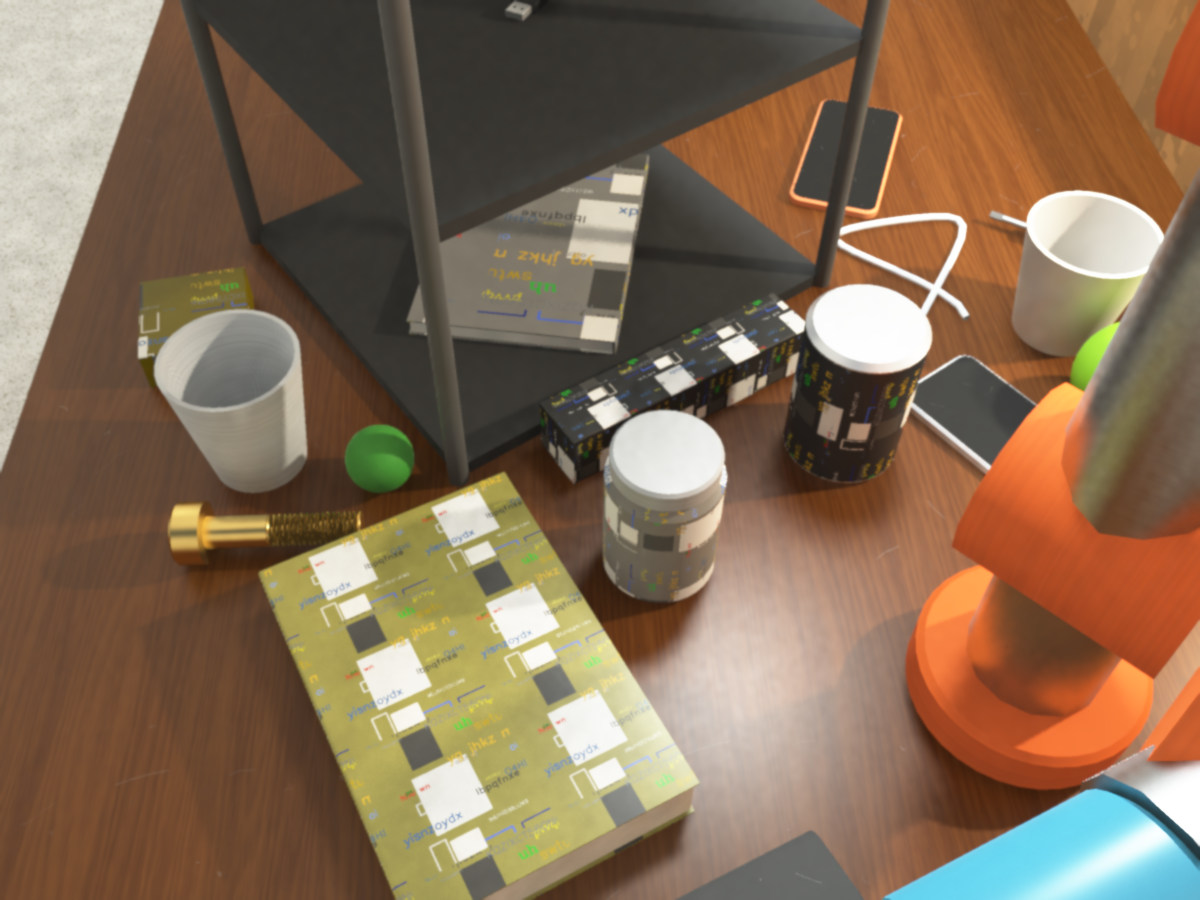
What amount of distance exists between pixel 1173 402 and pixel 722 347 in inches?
14.01

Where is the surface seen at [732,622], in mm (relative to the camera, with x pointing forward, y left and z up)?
(680, -78, -101)

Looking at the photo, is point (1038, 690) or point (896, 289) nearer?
point (1038, 690)

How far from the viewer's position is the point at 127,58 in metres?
2.575

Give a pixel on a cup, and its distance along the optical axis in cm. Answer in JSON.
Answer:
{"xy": [237, 375], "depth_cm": 74.2}

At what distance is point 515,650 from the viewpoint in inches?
24.66

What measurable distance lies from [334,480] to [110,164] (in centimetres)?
40.3

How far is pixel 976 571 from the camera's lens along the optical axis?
2.174 feet

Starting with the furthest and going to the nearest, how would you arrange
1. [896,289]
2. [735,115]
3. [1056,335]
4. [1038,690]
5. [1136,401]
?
1. [735,115]
2. [896,289]
3. [1056,335]
4. [1038,690]
5. [1136,401]

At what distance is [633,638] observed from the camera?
26.49 inches

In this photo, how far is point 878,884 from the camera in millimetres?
583

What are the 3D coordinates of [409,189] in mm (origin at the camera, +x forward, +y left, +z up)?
(564, 93, 127)

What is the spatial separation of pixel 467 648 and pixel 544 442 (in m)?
0.177

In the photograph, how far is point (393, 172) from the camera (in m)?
0.623

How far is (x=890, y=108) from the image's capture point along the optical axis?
3.329ft

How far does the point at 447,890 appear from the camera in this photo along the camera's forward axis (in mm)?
544

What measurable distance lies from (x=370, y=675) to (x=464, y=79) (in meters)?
0.346

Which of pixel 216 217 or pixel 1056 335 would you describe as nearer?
pixel 1056 335

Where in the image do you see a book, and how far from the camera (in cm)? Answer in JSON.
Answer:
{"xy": [547, 267], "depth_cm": 84.2}
